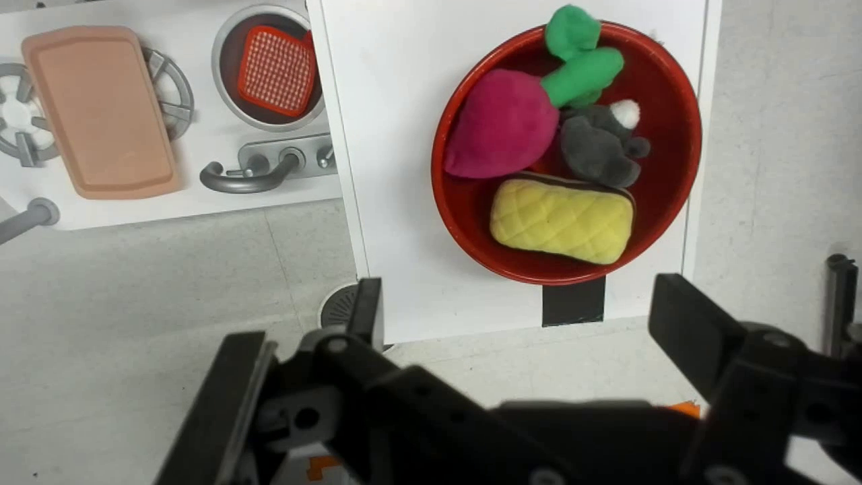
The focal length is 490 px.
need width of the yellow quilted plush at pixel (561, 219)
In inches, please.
It's about 1.6 in across.
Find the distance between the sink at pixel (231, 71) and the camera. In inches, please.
Roughly 26.0 in.
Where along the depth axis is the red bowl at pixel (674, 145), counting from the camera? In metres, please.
Roughly 0.297 m.
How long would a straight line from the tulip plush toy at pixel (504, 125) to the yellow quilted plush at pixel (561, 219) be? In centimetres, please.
Somewhere around 6.6 cm.
